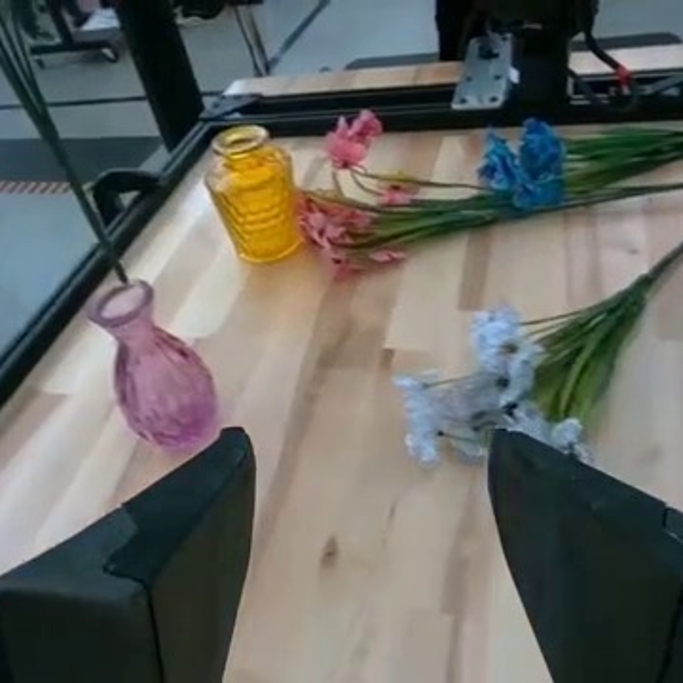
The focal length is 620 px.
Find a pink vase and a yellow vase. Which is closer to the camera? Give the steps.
Pink vase: at (164, 378), depth: about 36.3 cm
Yellow vase: at (251, 186), depth: about 48.6 cm
Comparison: 36.3 < 48.6
Answer: pink vase
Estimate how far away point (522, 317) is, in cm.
42.5
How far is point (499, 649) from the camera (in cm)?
27.7
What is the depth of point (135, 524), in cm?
7.0
